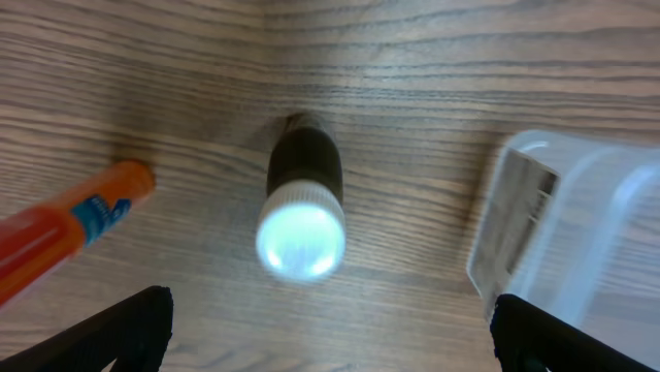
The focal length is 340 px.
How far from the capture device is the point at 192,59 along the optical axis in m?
0.189

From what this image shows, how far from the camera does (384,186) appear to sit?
0.219 meters

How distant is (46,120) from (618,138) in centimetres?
35.4

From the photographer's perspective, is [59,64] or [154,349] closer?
[154,349]

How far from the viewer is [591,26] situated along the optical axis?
191 mm

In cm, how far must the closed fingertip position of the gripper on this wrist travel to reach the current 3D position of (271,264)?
2.4

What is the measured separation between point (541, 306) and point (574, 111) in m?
0.132

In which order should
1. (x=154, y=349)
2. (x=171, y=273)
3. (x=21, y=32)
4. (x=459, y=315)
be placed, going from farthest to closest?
(x=459, y=315)
(x=171, y=273)
(x=21, y=32)
(x=154, y=349)

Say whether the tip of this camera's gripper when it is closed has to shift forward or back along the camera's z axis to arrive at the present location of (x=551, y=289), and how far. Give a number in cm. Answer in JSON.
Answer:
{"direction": "forward", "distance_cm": 4.4}

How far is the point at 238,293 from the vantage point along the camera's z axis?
243mm

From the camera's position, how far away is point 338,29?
0.187 m

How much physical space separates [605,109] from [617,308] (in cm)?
16.3

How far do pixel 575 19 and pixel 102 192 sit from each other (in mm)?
274

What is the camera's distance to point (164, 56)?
0.188m

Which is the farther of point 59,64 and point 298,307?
point 298,307

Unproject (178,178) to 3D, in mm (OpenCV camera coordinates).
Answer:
(-97, -5, 212)

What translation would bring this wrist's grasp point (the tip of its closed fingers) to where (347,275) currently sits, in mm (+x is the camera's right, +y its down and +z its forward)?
(12, 30, 145)

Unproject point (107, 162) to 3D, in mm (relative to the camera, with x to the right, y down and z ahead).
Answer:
(-139, -15, 207)

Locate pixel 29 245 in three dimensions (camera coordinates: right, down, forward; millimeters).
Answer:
(-113, 22, 125)

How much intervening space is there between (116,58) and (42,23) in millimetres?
39

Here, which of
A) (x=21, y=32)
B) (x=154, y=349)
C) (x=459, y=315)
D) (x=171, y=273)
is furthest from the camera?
(x=459, y=315)

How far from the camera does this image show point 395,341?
26.3 centimetres

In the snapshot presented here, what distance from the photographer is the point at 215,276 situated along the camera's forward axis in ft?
0.779

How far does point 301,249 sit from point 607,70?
0.717 ft

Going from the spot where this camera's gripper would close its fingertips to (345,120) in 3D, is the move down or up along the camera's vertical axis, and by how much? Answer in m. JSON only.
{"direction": "up", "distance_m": 0.074}

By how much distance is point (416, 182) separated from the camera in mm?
219
